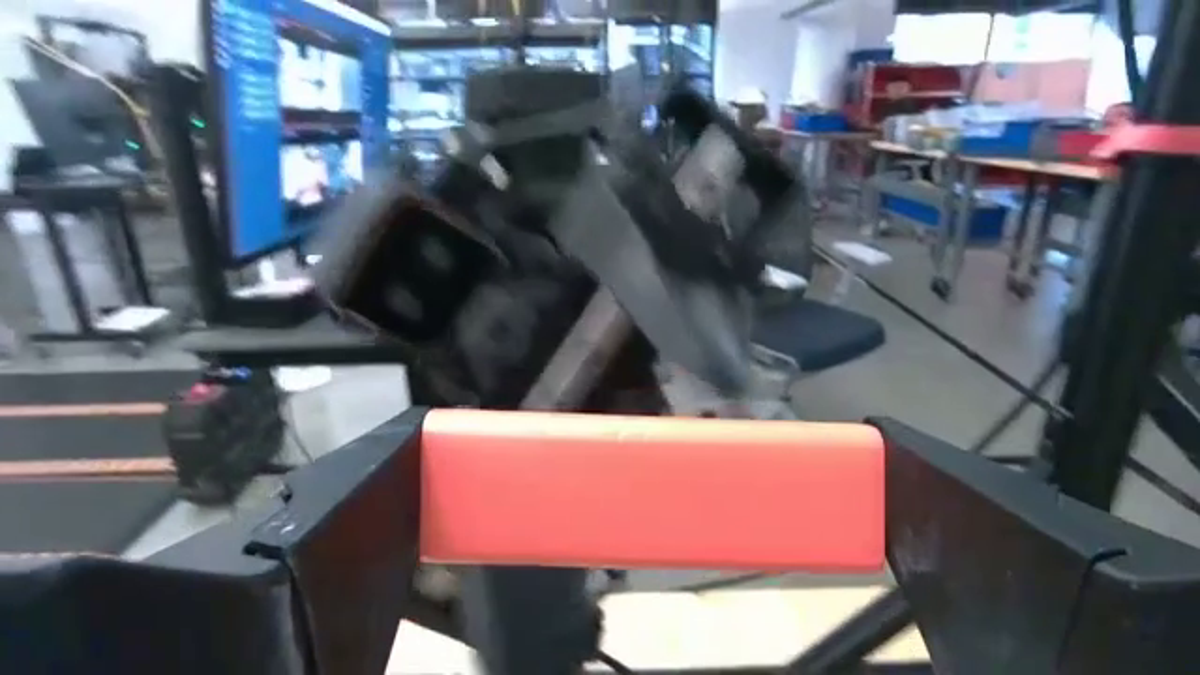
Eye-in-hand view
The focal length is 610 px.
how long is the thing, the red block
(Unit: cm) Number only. 7.3
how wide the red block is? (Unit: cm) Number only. 2.3
